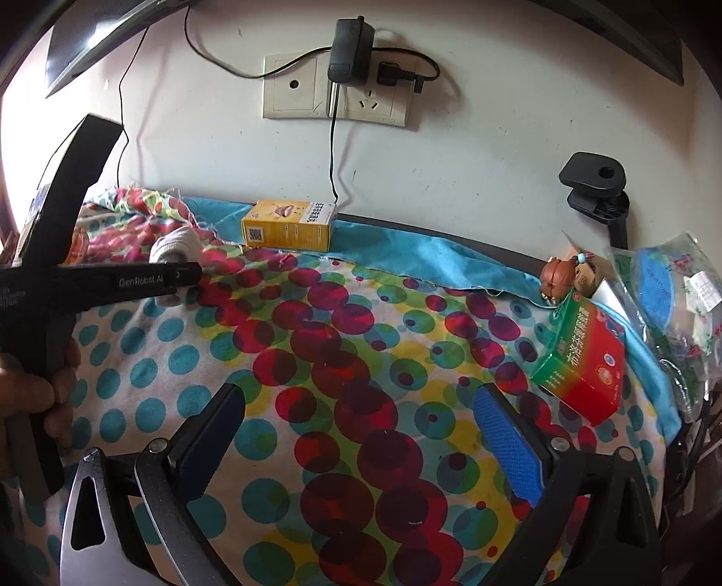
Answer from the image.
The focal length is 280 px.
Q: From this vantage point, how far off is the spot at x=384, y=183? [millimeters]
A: ~301 mm
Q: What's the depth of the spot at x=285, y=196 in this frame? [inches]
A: ~13.1 in
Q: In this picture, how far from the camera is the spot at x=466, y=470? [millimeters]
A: ~122 mm
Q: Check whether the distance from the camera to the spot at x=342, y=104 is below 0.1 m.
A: nope
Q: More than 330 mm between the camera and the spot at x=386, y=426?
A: nope
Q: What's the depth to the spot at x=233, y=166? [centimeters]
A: ~31.2 cm
